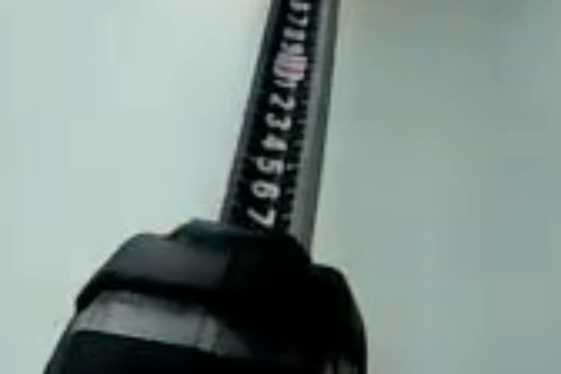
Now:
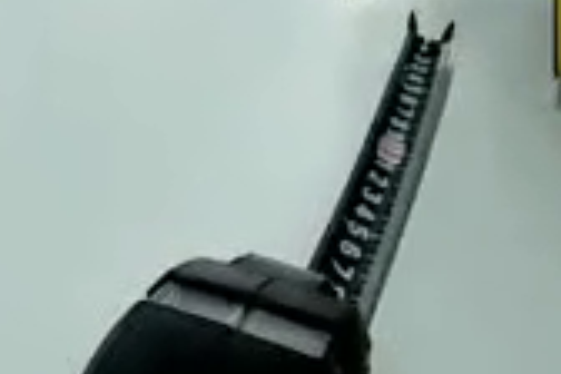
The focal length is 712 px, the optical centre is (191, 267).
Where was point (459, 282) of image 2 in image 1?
[387, 200]
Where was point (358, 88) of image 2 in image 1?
[241, 6]
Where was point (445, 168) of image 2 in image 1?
[351, 76]
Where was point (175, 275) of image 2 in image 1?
[110, 277]
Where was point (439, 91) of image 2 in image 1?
out of view
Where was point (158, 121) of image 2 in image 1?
[31, 63]
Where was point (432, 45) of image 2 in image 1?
out of view
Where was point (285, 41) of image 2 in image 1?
out of view
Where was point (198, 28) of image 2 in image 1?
out of view
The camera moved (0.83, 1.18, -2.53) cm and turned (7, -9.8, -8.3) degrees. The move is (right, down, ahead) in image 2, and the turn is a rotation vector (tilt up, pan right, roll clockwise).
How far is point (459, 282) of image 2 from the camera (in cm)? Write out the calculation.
Match in image 1: (387, 200)
Lens distortion: too large to triangulate
Depth by eye ≈ 23.5 cm
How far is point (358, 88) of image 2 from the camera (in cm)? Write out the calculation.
Match in image 1: (241, 6)
Lens distortion: too large to triangulate
Depth by eye ≈ 32.2 cm
